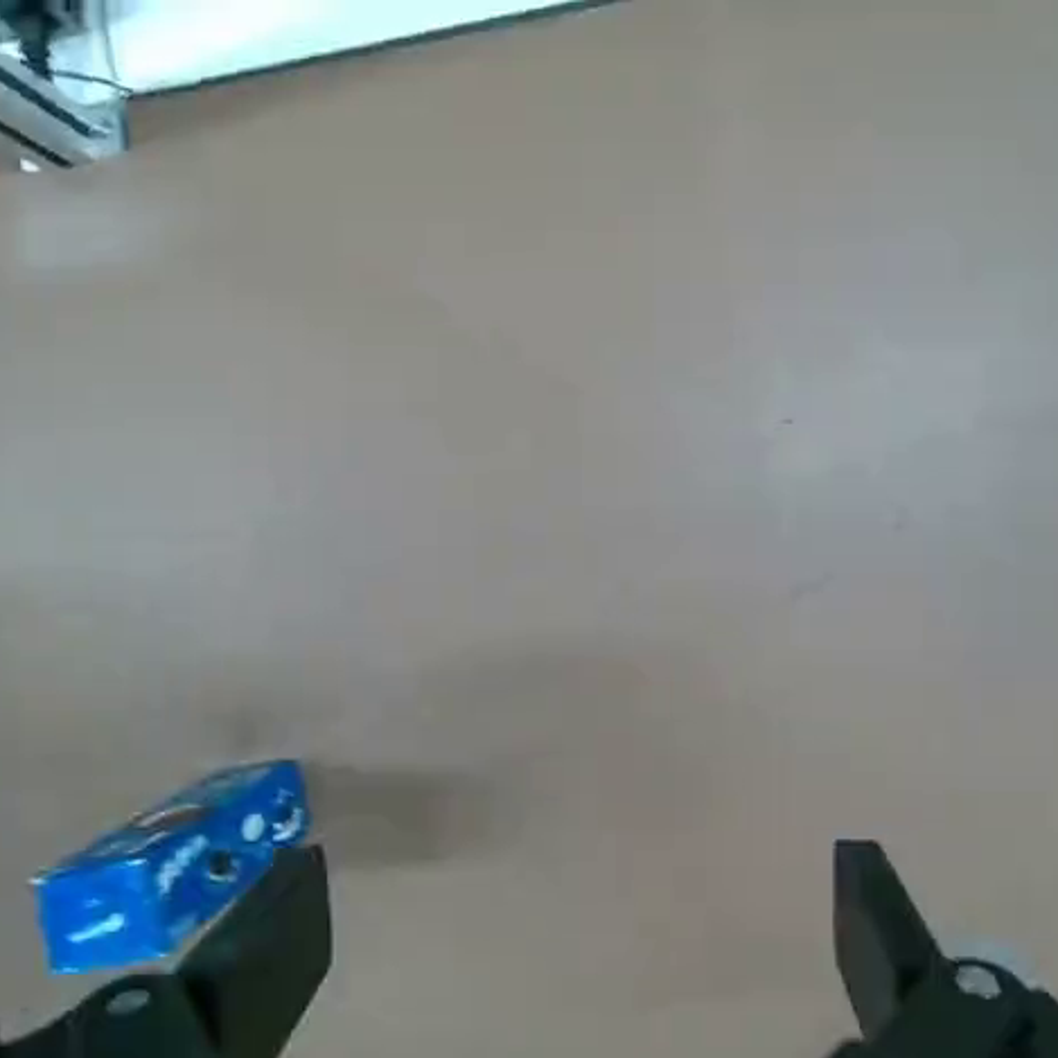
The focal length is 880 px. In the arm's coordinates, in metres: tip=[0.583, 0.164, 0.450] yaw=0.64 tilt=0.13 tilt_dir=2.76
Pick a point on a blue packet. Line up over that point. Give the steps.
Blue packet: at (145, 885)
Where the gripper would land: (672, 622)
Gap right in the picture: about -0.265 m
Gap up in the picture: about -0.118 m
Picture right, in the arm's axes = (cos(yaw), sin(yaw)) = (cos(0.64), sin(0.64)) = (0.802, 0.597)
Picture up, in the arm's axes = (-sin(yaw), cos(yaw)) = (-0.597, 0.802)
Move = gap right * picture right + gap up * picture up = -0.265 * (0.802, 0.597) + (-0.118) * (-0.597, 0.802) = (-0.142, -0.253) m
New position = tip + move = (0.583, 0.164) + (-0.142, -0.253) = (0.441, -0.089) m
Length of the move = sqrt((-0.142)^2 + (-0.253)^2) = 0.290 m
Already lined up (within 0.02 m)? 0.290 >= 0.02, so no
